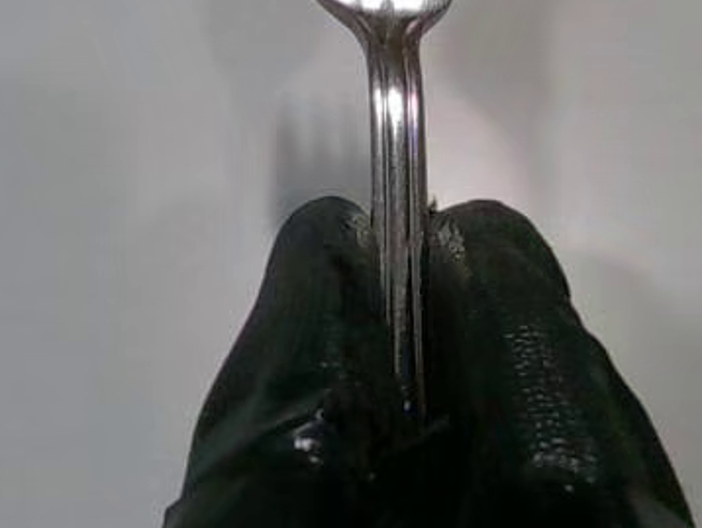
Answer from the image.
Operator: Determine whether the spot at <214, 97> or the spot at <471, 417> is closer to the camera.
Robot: The spot at <471, 417>
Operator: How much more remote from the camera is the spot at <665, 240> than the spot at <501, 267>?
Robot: Approximately 2.4 inches
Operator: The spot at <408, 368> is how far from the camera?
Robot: Approximately 3.4 inches
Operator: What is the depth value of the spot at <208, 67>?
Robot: Approximately 6.4 inches
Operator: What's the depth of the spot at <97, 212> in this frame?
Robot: Approximately 5.9 inches
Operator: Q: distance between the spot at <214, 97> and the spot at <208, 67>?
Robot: Approximately 0.3 inches
